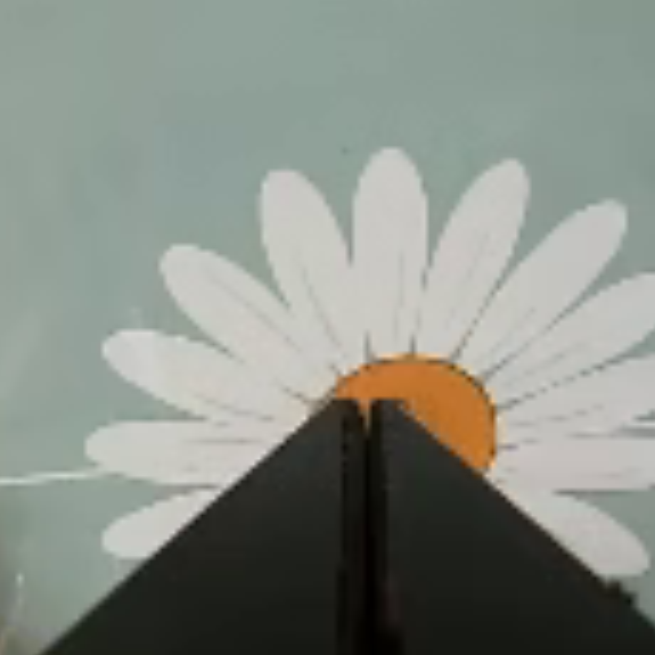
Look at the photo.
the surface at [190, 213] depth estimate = 24.5 centimetres
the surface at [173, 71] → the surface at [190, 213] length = 2.6 centimetres
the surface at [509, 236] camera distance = 25.4 centimetres
